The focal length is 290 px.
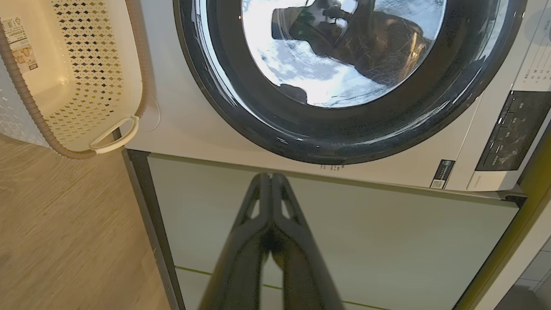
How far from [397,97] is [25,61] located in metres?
0.600

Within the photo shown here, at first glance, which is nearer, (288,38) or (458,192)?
(288,38)

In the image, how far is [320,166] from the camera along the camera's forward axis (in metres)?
0.593

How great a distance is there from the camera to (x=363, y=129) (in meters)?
0.500

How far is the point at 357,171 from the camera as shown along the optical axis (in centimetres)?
58.1

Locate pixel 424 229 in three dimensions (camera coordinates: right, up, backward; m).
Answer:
(0.314, -0.157, -0.624)

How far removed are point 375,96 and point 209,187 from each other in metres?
0.417

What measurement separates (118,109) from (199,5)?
23.8 centimetres

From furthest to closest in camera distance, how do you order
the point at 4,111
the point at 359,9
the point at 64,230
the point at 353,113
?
the point at 64,230
the point at 353,113
the point at 359,9
the point at 4,111

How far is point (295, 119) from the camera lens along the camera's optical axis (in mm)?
515

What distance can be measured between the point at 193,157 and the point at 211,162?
0.040 m

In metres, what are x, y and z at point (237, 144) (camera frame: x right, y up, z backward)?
(-0.077, 0.021, -0.608)

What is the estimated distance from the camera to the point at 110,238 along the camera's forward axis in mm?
722

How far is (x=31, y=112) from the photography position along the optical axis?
12.92 inches

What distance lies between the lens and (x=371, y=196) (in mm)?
609

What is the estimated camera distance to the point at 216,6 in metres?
0.440

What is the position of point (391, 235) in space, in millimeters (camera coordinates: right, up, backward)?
(255, -177, -655)

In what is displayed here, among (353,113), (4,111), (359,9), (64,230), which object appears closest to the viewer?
(4,111)

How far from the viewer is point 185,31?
45.0cm

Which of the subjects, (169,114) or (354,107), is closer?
(354,107)

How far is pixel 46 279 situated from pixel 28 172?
21.6 centimetres

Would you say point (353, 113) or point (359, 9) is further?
point (353, 113)

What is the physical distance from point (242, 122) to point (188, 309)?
0.837 meters
